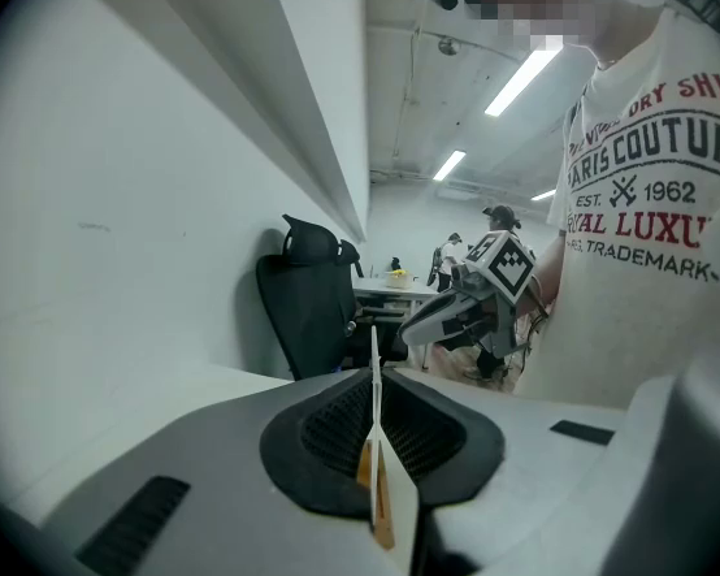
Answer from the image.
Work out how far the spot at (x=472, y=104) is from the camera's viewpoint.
Estimated at 168.1 cm.

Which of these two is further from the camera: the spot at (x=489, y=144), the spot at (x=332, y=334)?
The spot at (x=489, y=144) is the more distant one.

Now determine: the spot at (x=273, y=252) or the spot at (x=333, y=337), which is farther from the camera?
The farther one is the spot at (x=333, y=337).

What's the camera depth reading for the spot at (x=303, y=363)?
It's about 61.4 cm away.

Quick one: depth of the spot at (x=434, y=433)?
That's 6.5 cm.

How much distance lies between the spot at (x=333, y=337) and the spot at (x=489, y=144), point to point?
Roughly 384.3 cm.

